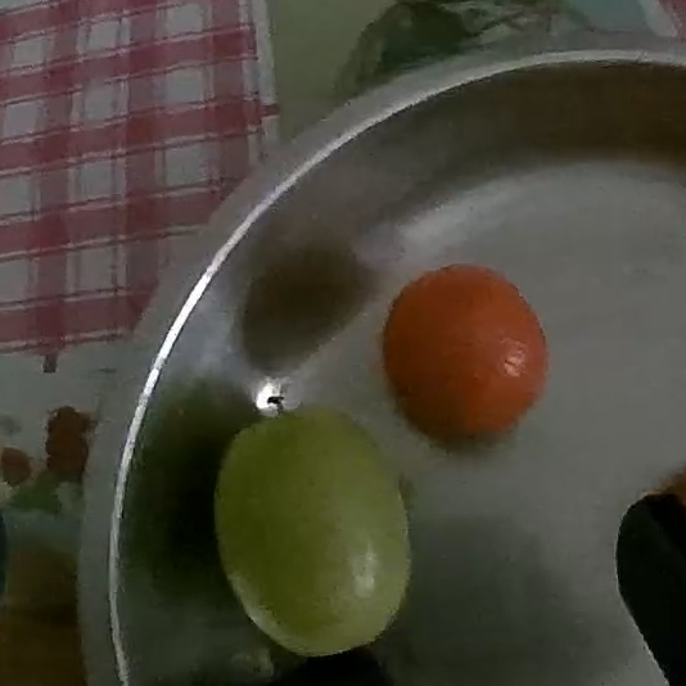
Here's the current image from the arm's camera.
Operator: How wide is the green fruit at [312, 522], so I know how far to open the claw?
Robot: Roughly 3.7 centimeters.
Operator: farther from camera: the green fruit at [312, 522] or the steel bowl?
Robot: That's the steel bowl.
